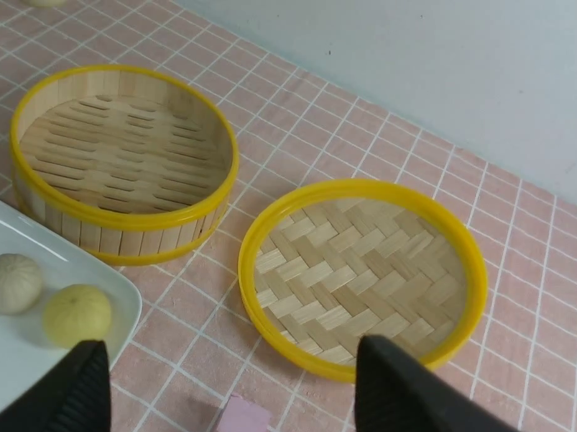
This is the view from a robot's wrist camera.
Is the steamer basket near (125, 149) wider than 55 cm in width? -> no
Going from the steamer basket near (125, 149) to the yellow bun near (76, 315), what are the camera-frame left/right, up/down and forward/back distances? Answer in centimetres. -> left by 1.6 cm / down by 15.5 cm / back by 15.7 cm
